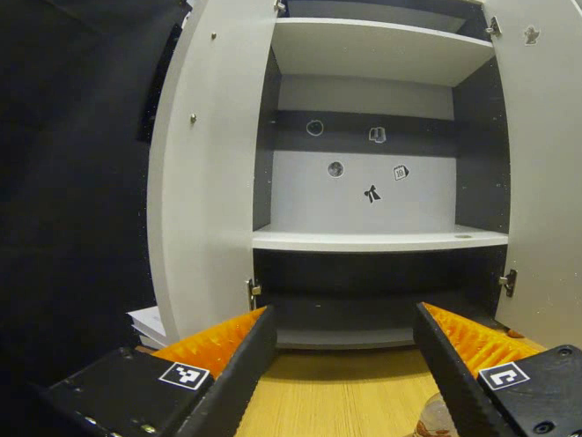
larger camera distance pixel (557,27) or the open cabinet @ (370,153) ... the open cabinet @ (370,153)
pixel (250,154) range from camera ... 39.7 cm
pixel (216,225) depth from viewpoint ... 28.4 cm
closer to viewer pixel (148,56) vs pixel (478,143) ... pixel (478,143)
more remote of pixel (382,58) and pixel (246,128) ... pixel (382,58)
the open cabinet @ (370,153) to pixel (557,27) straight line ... 54.1 cm
